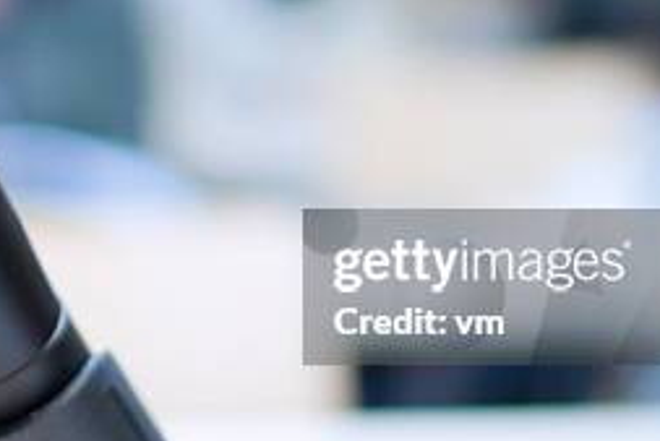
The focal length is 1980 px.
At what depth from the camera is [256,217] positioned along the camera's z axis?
139cm

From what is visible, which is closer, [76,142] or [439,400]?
[439,400]

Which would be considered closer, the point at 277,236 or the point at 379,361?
the point at 379,361

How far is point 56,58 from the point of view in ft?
6.00

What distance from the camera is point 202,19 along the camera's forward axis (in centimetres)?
323

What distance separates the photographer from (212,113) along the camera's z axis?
3.17m

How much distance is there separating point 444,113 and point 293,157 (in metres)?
0.86

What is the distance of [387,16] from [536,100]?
5.04 ft

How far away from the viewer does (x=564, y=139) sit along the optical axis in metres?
2.17

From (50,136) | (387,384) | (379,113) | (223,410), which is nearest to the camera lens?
(387,384)

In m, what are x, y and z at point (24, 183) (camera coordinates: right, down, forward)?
(-0.24, -0.03, 1.53)

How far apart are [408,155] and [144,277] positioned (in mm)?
1019

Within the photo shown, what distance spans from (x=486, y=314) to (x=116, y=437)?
16 cm

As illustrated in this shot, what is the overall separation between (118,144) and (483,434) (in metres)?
1.04

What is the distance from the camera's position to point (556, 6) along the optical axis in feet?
12.6

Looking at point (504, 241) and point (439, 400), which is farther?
point (439, 400)

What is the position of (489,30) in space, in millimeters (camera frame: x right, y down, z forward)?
(309, -371, 3890)

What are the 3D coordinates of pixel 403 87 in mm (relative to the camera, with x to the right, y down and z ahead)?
(85, -154, 2310)

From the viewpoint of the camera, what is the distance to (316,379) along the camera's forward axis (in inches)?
41.9

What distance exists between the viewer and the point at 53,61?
1.83 metres

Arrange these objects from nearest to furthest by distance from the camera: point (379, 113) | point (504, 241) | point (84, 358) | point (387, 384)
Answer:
point (84, 358), point (504, 241), point (387, 384), point (379, 113)

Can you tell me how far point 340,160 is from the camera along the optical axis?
2.37m

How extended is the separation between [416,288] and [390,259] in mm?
16
